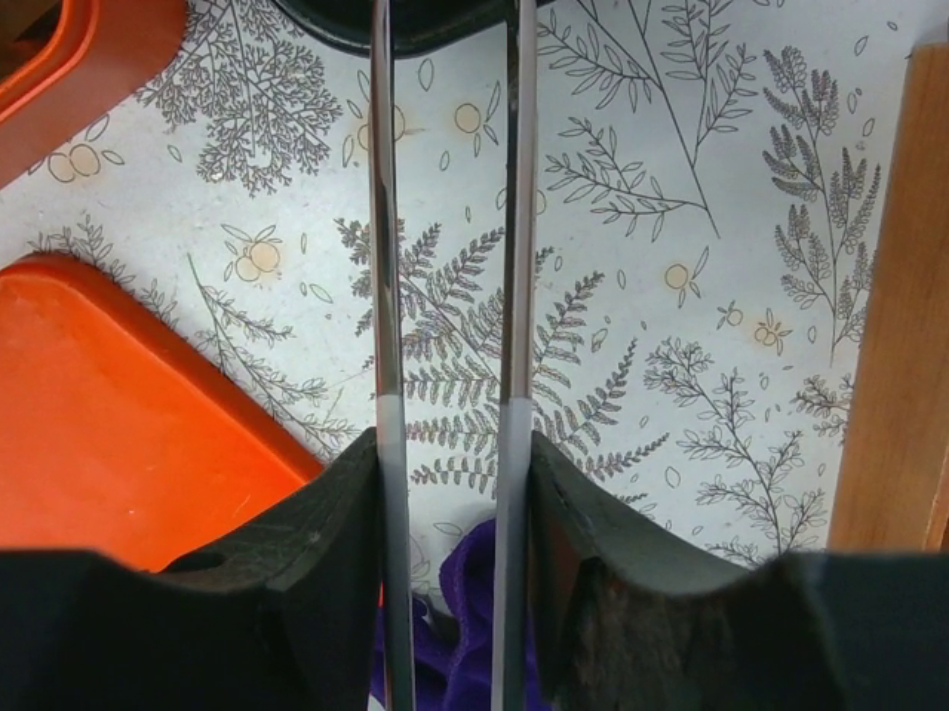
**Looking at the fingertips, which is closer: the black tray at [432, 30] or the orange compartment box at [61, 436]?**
black tray

